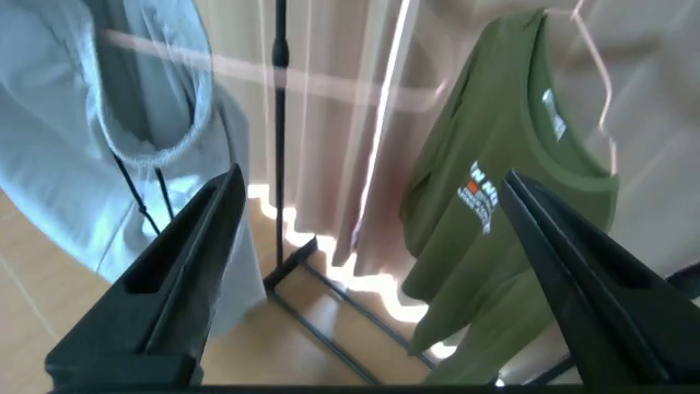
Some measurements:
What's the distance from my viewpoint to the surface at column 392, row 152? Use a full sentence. As far as I can tell, the surface at column 392, row 152 is 31.6 inches from the camera.
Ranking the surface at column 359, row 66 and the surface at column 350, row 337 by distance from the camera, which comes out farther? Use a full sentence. As for the surface at column 359, row 66 and the surface at column 350, row 337, the farther away is the surface at column 350, row 337.
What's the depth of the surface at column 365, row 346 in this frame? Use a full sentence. The camera sees the surface at column 365, row 346 at a depth of 42.7 inches.
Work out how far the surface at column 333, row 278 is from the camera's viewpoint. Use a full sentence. From the viewpoint of this photo, the surface at column 333, row 278 is 47.8 inches away.
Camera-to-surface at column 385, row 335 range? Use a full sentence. The surface at column 385, row 335 has a depth from the camera of 43.5 inches.
